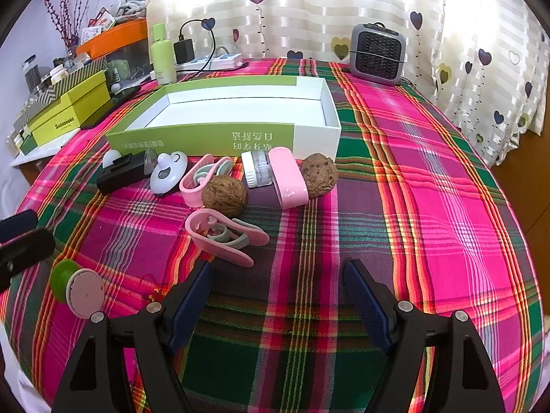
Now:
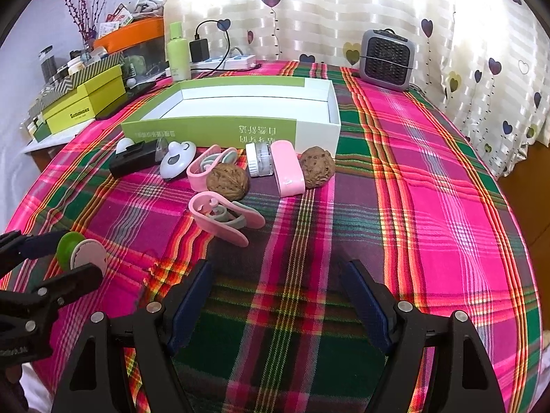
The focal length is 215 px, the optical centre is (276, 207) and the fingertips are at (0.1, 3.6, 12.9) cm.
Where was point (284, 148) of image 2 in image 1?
[283, 156]
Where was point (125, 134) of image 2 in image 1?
[111, 146]
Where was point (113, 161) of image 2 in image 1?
[100, 175]
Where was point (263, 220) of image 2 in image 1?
[267, 237]
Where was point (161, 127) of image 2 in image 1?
[149, 137]
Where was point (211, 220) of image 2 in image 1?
[211, 241]
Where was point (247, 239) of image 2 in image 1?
[251, 259]
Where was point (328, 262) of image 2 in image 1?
[337, 276]
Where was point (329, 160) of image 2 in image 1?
[332, 167]
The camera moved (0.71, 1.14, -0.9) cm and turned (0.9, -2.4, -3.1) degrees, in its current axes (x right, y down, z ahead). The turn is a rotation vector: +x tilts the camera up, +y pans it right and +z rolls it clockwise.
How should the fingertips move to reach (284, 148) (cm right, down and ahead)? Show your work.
Match in image 1: (283, 156)
Lens distortion: small
Corrected for the turn = (283, 156) rotated by (-0.9, 2.4, 3.1) degrees = (295, 160)
Disparity in y = 160 − 148 = 12 px
Pixels from centre = 160 − 207 = -47 px
Depth = (focal length × move down − pixels from centre × move ahead) / disparity = (215 × 1.14 − (-47) × (-0.9)) / 12 = (245.1 − 42.3) / 12 = 202.8 / 12 = 16.9 cm
Right of the camera ≈ 0.6 cm
Down from the camera ≈ -4.8 cm
Offset = (right, down, depth) − fingertips = (0.6, -4.8, 16.9) − (0.1, 3.6, 12.9) = (0.5, -8.4, 4.0) cm
Between the fingers? no
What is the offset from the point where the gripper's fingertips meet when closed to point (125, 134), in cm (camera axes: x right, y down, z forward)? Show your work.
Match in image 1: (111, 146)
Lens distortion: too large to triangulate
Estimated depth ≈ 19.8 cm
Right of the camera ≈ -18.0 cm
Down from the camera ≈ -8.7 cm
Offset = (right, down, depth) − fingertips = (-18.0, -8.7, 19.8) − (0.1, 3.6, 12.9) = (-18.1, -12.3, 6.9) cm
Between the fingers? no
